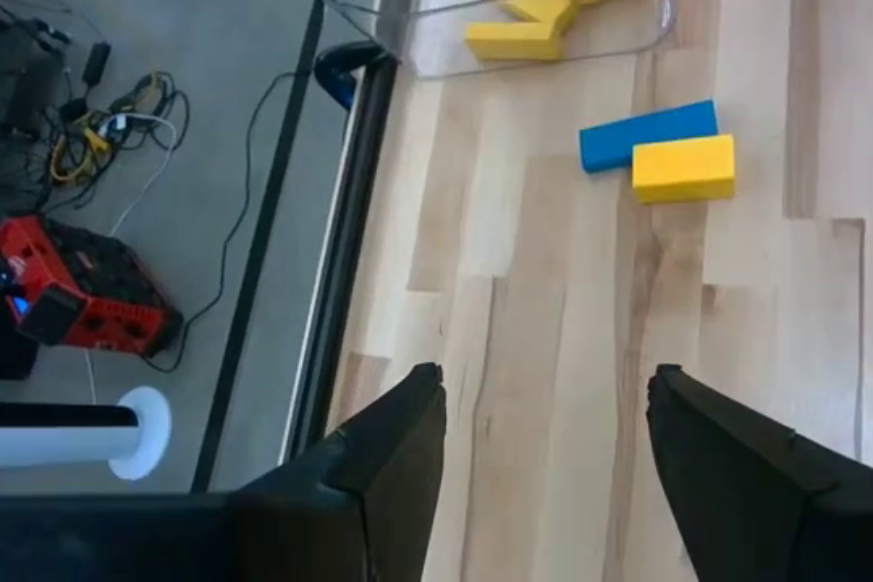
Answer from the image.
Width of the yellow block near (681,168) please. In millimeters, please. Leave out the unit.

37

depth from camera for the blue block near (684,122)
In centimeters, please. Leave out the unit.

34.5

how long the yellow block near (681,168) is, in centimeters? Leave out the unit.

6.1

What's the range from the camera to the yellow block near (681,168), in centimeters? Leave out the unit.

32.4

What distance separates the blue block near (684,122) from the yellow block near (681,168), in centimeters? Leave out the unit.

4.3

